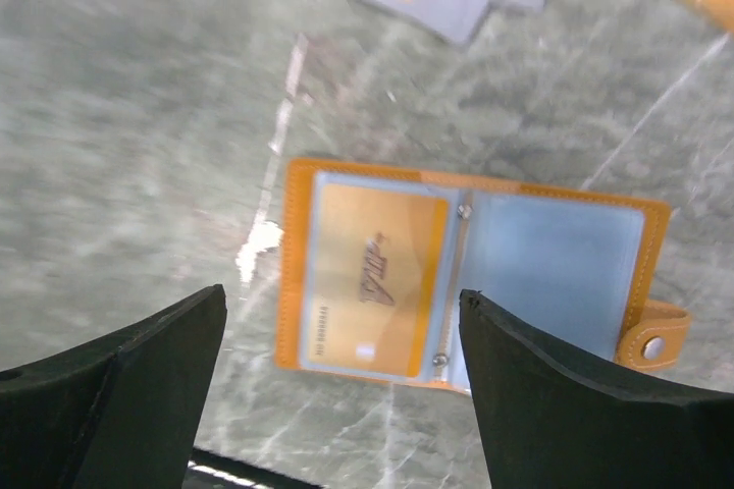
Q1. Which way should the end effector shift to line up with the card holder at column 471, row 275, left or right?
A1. The card holder at column 471, row 275? right.

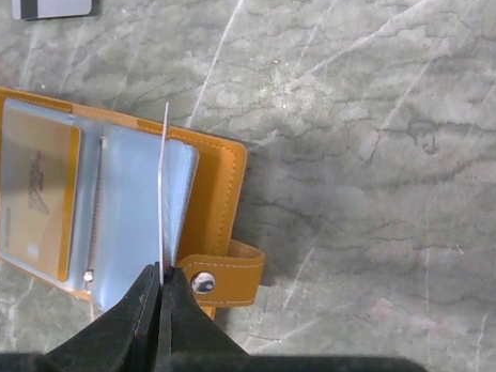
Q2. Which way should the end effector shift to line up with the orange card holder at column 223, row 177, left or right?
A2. The orange card holder at column 223, row 177? right.

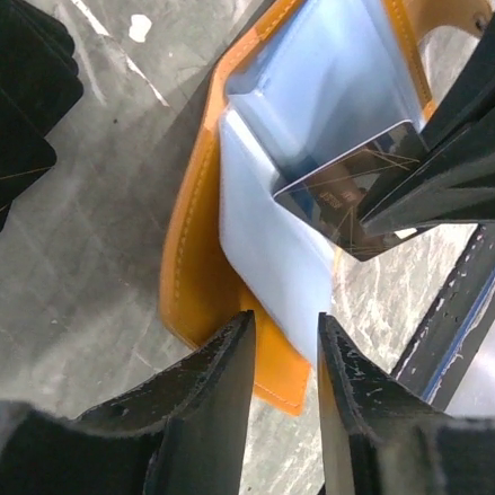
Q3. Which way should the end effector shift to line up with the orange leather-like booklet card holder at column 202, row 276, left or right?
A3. The orange leather-like booklet card holder at column 202, row 276? left.

